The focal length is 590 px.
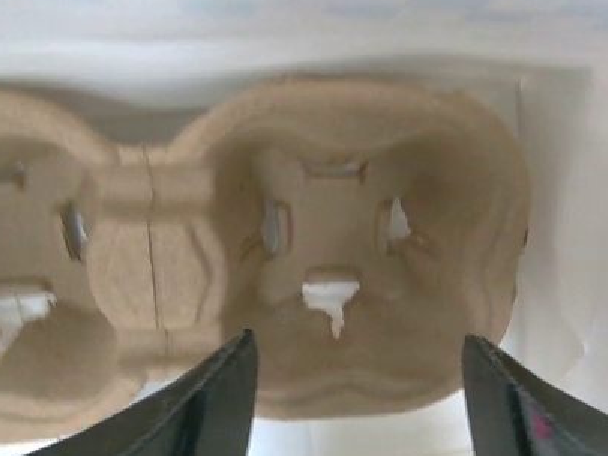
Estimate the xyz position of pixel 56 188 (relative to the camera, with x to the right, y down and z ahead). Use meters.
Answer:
(-0.082, -0.013, 0.206)

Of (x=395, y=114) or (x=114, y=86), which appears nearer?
(x=395, y=114)

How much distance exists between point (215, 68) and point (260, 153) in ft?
0.10

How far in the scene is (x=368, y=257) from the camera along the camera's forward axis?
0.22 m

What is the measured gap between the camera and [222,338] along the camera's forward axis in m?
0.18

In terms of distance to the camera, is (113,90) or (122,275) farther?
(113,90)

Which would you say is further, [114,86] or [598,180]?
[114,86]

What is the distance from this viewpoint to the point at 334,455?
23.7 centimetres

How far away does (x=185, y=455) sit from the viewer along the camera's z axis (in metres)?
0.09

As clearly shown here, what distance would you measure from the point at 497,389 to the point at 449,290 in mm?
86

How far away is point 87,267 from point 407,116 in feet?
0.34

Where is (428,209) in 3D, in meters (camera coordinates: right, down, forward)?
(0.043, -0.006, 0.201)

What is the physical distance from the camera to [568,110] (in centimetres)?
17.7

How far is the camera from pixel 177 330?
0.18m

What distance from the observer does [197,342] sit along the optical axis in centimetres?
18.0

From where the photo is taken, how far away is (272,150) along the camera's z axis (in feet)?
0.66

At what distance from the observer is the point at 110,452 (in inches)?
3.20

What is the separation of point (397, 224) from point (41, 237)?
12.4cm

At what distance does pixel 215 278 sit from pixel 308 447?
98 mm

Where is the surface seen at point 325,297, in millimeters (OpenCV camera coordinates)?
(8, 26, 218)
